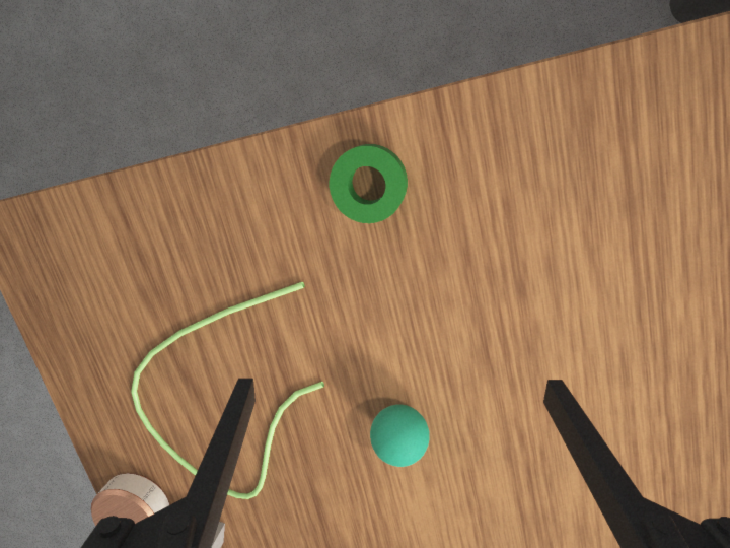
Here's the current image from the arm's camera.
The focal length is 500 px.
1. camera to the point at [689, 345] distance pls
Estimated at 0.433 m.
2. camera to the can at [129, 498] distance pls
Estimated at 0.566 m.
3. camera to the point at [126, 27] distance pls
Estimated at 1.094 m.
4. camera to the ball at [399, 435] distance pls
Estimated at 0.455 m.
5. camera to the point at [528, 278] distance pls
Estimated at 0.439 m.
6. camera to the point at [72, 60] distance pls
Estimated at 1.139 m.
